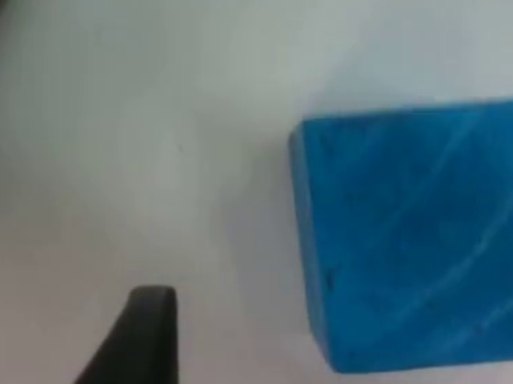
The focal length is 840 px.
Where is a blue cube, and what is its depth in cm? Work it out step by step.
Pixel: (442, 241)
Opposite edges: (430, 109), (455, 363)
Apparent span = sqrt((455 - 430)**2 + (363 - 109)**2) = 255 px
True span ~ 4.5 cm
Distance = focal length * true span / apparent span = 840 * 4.5 / 255 = 14.8 cm
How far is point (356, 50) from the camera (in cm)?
20.2
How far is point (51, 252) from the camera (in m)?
0.201
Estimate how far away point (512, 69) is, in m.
0.200
